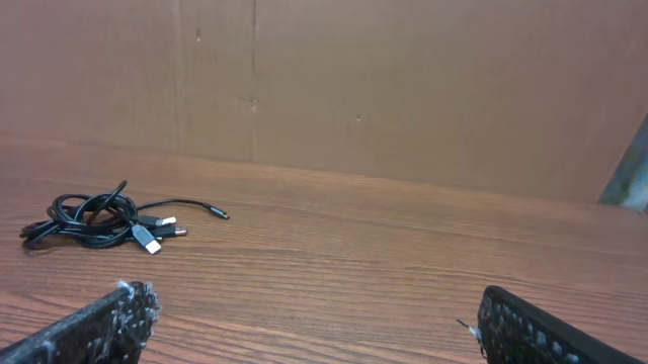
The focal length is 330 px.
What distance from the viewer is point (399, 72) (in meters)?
0.56

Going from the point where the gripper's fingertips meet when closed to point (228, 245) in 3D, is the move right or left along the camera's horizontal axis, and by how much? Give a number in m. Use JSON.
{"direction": "left", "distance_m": 0.115}

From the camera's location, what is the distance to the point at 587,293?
1.257 feet

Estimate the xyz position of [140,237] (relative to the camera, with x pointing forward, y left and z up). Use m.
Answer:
(0.382, 0.211, -0.067)

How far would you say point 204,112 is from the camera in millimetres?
619

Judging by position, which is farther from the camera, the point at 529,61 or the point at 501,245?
the point at 529,61

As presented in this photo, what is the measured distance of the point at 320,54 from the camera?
55.8 centimetres

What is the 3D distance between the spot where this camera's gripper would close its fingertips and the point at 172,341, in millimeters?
249

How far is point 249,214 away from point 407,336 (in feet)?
0.88

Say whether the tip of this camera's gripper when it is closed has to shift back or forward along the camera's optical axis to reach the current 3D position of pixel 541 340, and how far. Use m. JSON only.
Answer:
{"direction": "back", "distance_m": 0.024}

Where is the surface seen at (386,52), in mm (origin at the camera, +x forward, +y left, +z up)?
(547, -108, 214)

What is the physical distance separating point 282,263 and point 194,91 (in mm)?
389

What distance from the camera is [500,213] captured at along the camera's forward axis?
54.6 centimetres

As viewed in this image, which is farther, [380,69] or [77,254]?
[380,69]

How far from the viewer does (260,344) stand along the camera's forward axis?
0.940ft

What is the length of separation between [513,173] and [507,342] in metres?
0.62

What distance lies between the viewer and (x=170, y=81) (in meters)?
0.60

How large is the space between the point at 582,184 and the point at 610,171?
47mm

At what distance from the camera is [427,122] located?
1.930 ft

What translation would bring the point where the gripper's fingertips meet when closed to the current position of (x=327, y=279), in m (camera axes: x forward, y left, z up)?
(0.273, -0.007, -0.076)

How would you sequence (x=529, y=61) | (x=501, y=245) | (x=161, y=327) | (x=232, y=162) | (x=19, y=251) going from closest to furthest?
1. (x=161, y=327)
2. (x=19, y=251)
3. (x=501, y=245)
4. (x=529, y=61)
5. (x=232, y=162)

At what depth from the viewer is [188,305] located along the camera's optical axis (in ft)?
1.04

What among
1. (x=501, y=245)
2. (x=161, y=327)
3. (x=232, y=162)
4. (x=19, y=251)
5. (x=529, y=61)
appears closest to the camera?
(x=161, y=327)

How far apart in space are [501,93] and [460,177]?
0.16 m

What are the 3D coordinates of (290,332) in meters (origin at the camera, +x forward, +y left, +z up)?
(0.301, 0.029, -0.140)

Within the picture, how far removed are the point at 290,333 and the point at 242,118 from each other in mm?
424

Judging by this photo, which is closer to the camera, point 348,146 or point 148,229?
point 148,229
